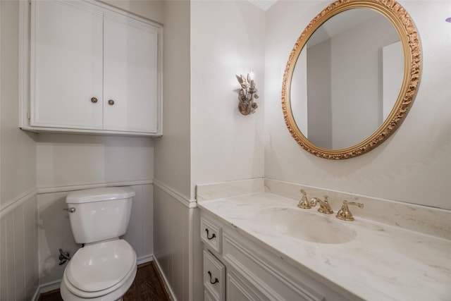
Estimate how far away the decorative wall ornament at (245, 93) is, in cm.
131.9
